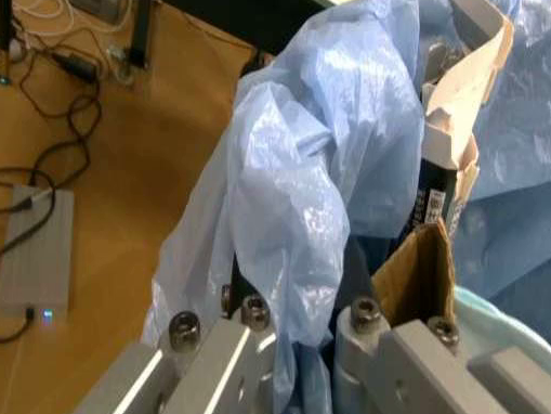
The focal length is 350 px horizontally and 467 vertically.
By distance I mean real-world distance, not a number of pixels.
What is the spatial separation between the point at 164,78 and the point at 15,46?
1.582ft

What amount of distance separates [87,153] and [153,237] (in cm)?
28.4

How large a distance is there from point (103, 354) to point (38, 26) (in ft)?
3.032

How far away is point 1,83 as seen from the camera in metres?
0.998

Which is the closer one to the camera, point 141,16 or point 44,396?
point 44,396

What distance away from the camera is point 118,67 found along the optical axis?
1214 mm

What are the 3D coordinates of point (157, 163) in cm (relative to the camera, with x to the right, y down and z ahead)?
(-38.7, -10.8, 113.6)

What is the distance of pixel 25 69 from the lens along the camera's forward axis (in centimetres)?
106.5

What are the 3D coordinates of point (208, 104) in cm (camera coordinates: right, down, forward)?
(-27.3, -31.0, 142.0)

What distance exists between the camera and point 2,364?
677 mm

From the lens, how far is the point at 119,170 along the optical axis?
1052mm

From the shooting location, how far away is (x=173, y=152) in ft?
3.929

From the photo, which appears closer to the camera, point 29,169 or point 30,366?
point 30,366

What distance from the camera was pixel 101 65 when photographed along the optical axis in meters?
1.234

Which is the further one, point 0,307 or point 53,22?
point 53,22

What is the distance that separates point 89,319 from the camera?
80.1cm

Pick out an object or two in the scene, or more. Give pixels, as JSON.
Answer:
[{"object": "puffy light-blue bag", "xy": [307, 179]}]

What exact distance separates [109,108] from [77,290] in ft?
1.728
